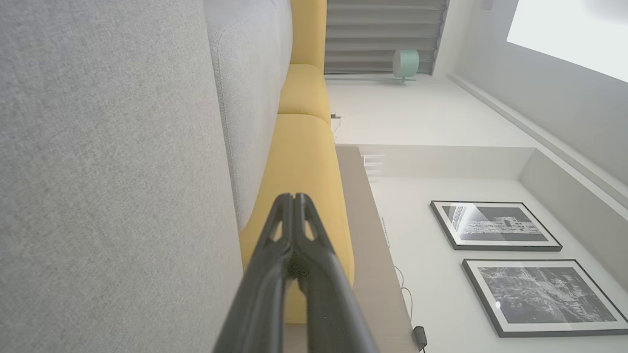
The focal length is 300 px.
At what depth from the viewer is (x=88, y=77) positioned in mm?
163

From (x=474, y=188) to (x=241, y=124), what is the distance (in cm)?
204.7

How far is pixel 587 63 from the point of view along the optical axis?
2079 millimetres

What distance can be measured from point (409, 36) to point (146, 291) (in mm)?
3968

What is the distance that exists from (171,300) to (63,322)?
12.4cm

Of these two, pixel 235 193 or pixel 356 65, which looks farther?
pixel 356 65

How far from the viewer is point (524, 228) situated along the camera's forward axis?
6.045 ft

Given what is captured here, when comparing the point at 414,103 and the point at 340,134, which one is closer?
the point at 340,134

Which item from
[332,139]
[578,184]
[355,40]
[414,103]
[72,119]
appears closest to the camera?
[72,119]

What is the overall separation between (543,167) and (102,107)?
2.613m

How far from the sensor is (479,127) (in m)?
2.482

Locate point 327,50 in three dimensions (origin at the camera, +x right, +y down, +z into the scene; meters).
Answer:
(0.156, -1.520, 3.582)

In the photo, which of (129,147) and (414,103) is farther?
(414,103)

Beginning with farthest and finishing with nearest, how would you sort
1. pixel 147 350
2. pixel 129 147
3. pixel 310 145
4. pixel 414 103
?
pixel 414 103 > pixel 310 145 > pixel 147 350 > pixel 129 147

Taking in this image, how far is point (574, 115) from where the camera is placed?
2183 mm

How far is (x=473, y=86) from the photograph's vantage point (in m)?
3.349

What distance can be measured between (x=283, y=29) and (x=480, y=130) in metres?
1.727

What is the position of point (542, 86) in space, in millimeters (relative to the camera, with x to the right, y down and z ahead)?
(1844, -729, 2477)

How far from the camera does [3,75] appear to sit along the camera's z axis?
114 mm

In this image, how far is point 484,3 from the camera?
126.60 inches

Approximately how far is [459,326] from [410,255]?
16.36 inches

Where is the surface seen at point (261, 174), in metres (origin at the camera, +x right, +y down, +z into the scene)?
(-0.179, -0.005, 0.996)

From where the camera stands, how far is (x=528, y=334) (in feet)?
4.241
